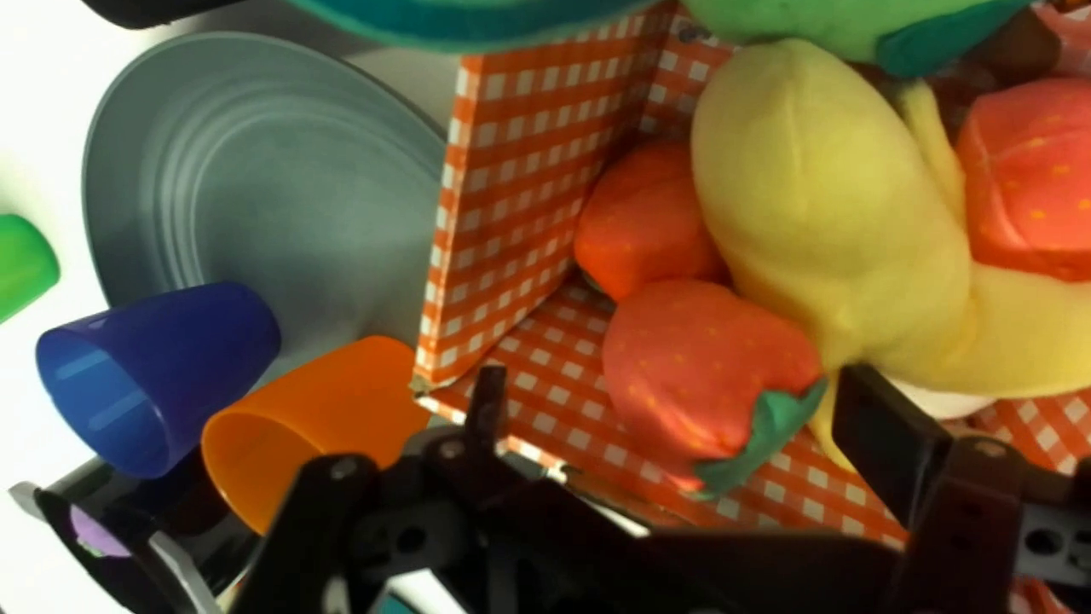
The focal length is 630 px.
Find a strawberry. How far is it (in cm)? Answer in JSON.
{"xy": [702, 375], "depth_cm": 14.0}
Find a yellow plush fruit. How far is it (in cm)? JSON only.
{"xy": [818, 188], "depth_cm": 12.6}
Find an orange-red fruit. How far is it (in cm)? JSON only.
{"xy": [643, 222], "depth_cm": 17.1}
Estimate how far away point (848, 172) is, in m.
0.125
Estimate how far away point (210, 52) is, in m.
0.232
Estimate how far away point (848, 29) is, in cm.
13.6
